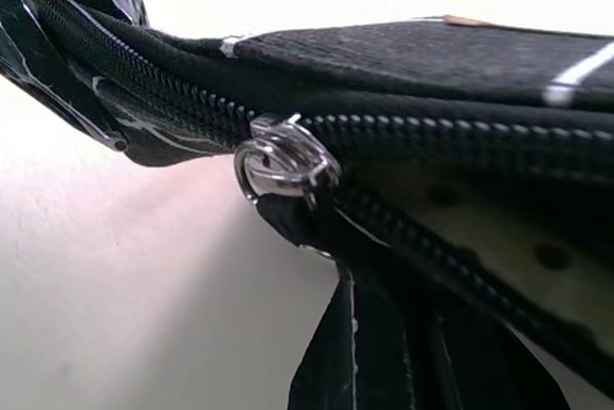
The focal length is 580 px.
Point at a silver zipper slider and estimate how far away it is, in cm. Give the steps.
Pixel: (280, 167)
Edge pixels: (250, 127), (316, 209)
Size in pixels = √((316 - 250)² + (209 - 127)²) = 105 px
Real size ≈ 1.2 cm
Depth = focal length × real size / size in pixels = 580 × 1.2 / 105 = 6.6 cm
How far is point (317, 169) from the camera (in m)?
0.063
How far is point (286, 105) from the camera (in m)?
0.068
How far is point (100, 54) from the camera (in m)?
0.091
